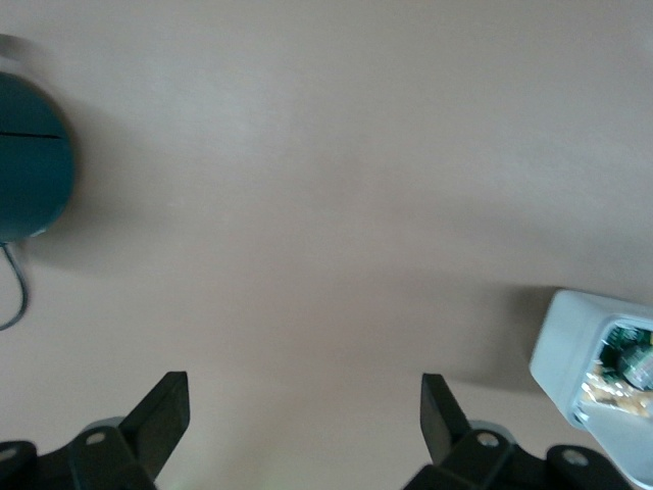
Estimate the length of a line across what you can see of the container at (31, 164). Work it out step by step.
True size ~ 19.3 cm
Opposite edges: (39, 90), (39, 233)
Size in the image = 233 - 90 = 143 px
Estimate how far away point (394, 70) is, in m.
0.506
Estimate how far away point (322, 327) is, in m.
0.590
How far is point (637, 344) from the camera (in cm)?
45.7
